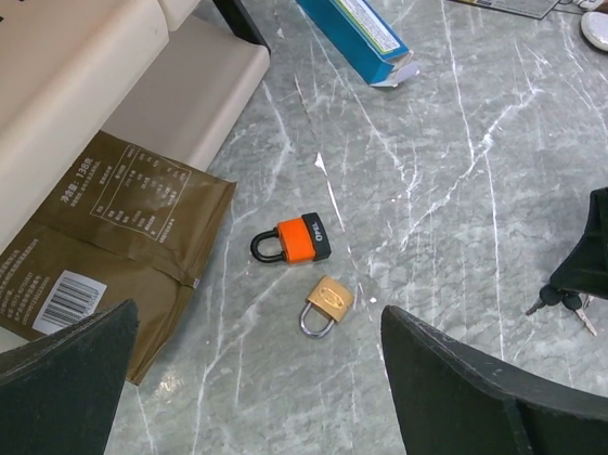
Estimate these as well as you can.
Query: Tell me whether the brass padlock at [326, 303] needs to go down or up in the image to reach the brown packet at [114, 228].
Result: up
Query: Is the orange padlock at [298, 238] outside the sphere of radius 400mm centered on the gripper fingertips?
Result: no
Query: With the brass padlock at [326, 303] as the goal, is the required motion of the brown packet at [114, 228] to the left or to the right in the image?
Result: right
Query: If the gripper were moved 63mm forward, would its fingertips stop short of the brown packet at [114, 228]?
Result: yes
